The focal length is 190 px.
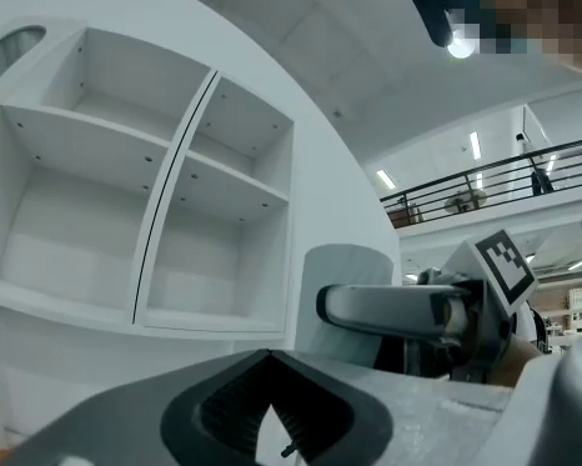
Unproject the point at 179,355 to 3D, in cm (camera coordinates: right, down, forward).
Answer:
(-29.6, 32.7, 38.7)

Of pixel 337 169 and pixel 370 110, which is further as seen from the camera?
pixel 370 110

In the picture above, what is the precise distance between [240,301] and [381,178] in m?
4.998

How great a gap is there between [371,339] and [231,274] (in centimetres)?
50.7

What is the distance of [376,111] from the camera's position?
3520 mm

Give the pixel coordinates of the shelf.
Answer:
(202, 311)

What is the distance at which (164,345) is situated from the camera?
370mm

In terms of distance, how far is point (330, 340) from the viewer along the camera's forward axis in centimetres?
11.2

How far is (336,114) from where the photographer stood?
3837mm

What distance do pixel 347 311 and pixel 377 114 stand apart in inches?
181.95

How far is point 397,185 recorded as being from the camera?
4.618 metres

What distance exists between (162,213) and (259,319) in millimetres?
318

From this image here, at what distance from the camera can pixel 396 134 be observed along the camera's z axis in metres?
3.581

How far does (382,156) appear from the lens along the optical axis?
388.7 cm

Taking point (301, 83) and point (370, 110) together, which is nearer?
point (301, 83)

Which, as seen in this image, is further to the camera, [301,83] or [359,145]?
[359,145]

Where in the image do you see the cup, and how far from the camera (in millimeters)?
(346, 276), 124 millimeters

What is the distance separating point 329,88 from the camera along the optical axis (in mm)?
3313

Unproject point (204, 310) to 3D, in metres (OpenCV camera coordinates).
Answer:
(-0.245, 0.219, 0.471)
